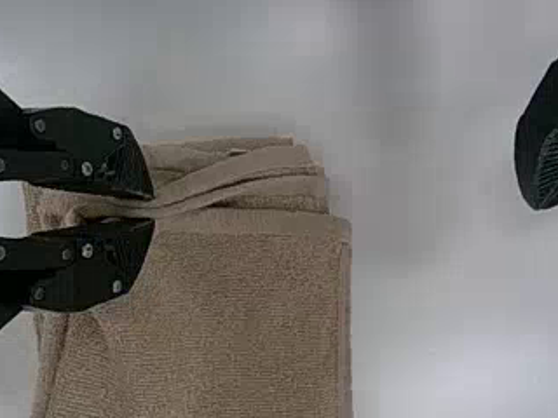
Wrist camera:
By my estimate, pixel (473, 84) is 12 inches from the camera.
Pixel (459, 20) has a depth from the camera of 12 inches.
Pixel (435, 18) lies at roughly 12 inches from the camera.
Pixel (459, 20) and pixel (473, 84) are 2 inches apart.
The estimated depth of pixel (489, 105) from the camera is 13 inches.
The 3D distance between pixel (489, 105) and pixel (435, 18) comes to 3 inches.
